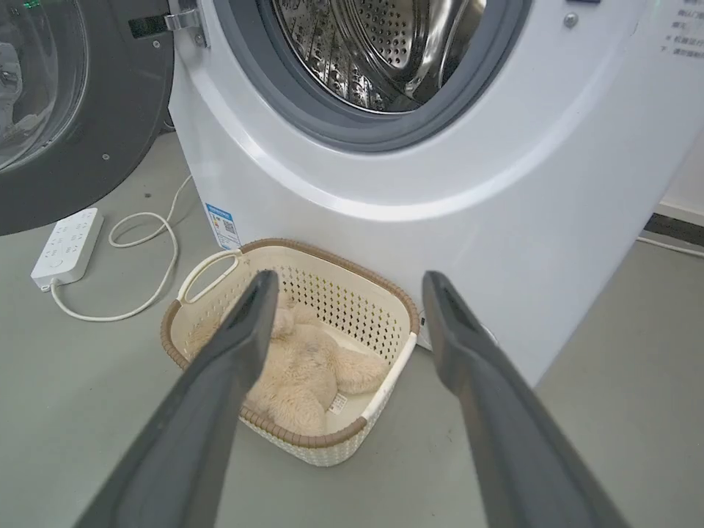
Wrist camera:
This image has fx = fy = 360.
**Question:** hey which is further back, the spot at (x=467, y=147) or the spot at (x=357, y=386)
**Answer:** the spot at (x=357, y=386)

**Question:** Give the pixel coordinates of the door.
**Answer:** (x=115, y=147)

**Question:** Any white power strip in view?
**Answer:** yes

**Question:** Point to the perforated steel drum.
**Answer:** (x=386, y=44)

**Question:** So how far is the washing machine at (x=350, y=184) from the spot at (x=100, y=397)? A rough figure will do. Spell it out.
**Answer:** twenty inches

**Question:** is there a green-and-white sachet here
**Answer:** no

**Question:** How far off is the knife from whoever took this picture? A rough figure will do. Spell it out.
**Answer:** not found

